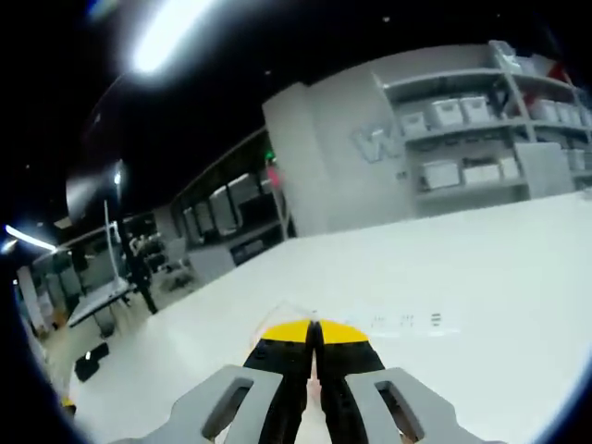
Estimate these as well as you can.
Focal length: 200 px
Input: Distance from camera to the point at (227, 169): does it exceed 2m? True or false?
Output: True
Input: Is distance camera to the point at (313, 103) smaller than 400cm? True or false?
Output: True
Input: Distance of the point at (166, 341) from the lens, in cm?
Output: ~30.5cm
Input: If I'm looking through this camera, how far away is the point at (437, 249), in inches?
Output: ~16.1in
